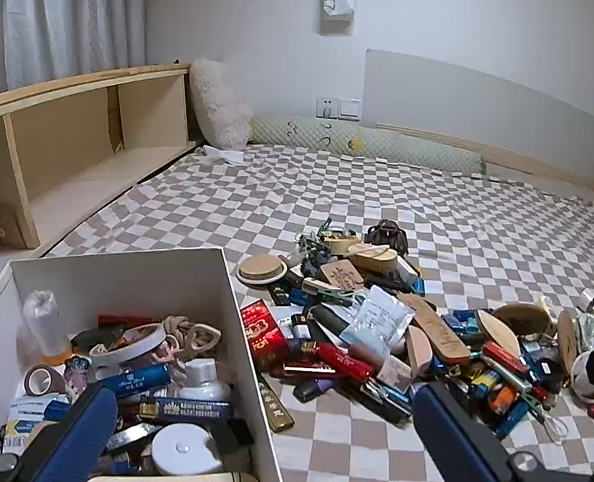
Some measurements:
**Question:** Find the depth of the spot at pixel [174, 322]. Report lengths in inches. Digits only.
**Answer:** 14.8

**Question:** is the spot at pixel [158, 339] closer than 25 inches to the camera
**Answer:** Yes.

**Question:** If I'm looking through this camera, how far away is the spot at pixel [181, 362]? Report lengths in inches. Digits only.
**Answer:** 13.3

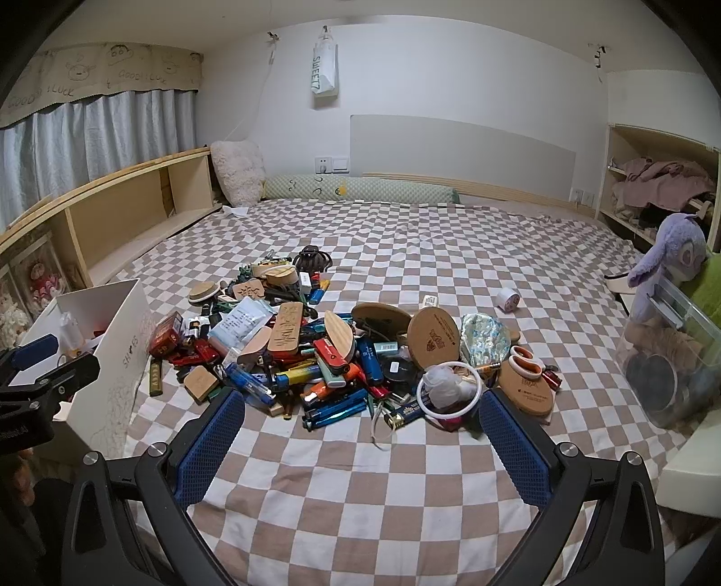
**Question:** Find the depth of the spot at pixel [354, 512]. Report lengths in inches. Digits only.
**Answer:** 8.7

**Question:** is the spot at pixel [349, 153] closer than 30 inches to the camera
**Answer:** No.

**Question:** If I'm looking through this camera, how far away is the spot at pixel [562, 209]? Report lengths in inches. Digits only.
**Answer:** 43.2

